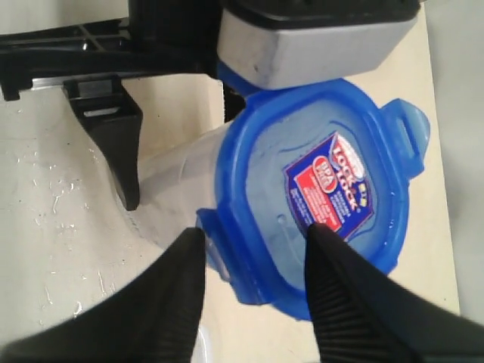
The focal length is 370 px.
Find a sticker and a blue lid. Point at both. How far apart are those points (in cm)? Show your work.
Sticker: at (327, 185), depth ≈ 12.9 cm
Blue lid: at (311, 154), depth ≈ 12.6 cm
Gap in the image plane ≈ 1.2 cm
Depth gap = 12.9 − 12.6 = 0.3 cm
Distance = √(gap in the image plane² + depth gap²) = √(1.2² + 0.3²) = 1.2 cm
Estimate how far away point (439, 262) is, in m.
0.37
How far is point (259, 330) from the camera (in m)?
0.28
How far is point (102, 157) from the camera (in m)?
0.23
